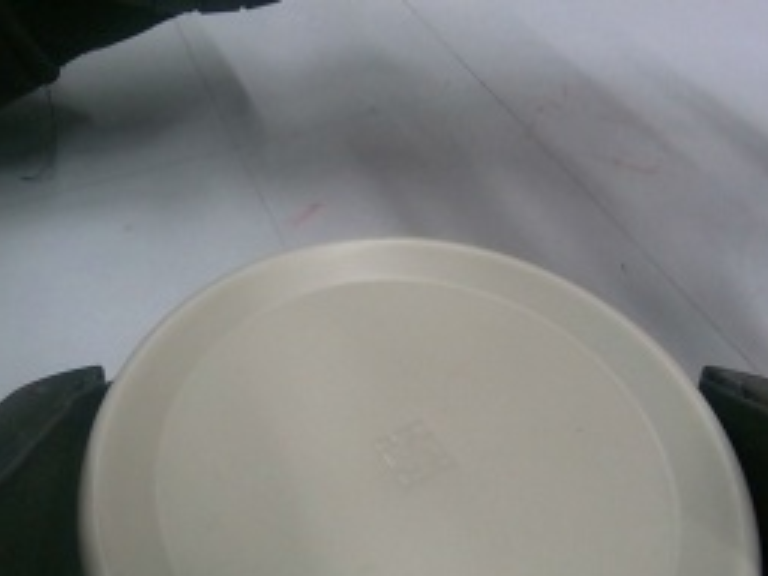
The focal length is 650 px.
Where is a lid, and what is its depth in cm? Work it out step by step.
Pixel: (421, 520)
Endpoints: (85, 480), (739, 480)
Span in the image = 739 - 85 = 654 px
True span ~ 7.7 cm
Distance from the camera = focal length * true span / span in the image = 650 * 7.7 / 654 = 7.7 cm
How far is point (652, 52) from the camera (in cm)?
24.2
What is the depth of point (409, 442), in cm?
8.0
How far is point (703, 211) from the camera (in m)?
0.19
